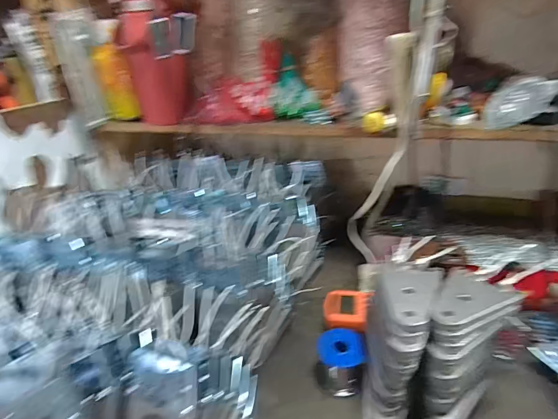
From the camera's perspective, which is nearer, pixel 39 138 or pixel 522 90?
pixel 522 90

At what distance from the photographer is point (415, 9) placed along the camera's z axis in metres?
0.432

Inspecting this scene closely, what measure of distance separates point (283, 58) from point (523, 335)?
0.584m

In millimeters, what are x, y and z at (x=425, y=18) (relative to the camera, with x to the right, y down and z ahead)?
(184, -241, 429)

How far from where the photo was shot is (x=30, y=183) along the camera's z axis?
569mm

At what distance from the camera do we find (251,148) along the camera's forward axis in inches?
29.58

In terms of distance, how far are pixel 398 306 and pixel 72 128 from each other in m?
0.625

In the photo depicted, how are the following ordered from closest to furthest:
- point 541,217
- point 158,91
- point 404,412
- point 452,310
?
1. point 452,310
2. point 404,412
3. point 158,91
4. point 541,217

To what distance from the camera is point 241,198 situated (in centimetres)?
56.4

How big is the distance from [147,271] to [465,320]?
37.1 centimetres

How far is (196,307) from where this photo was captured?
1.447 feet

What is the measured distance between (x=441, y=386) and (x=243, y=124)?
472 millimetres

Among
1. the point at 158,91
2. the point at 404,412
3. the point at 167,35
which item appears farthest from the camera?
the point at 158,91

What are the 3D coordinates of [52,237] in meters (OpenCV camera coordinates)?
(-0.316, 0.038, 0.474)

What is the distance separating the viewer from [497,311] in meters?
0.343

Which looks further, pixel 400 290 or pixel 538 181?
pixel 538 181

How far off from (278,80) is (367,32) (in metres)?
0.161

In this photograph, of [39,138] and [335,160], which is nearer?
[39,138]

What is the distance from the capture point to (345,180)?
0.825 metres

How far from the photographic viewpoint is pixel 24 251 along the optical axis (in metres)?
0.455

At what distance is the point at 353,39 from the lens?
0.574 metres

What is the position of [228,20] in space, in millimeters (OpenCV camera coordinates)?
(-92, -343, 619)

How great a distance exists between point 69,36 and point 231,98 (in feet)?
0.930
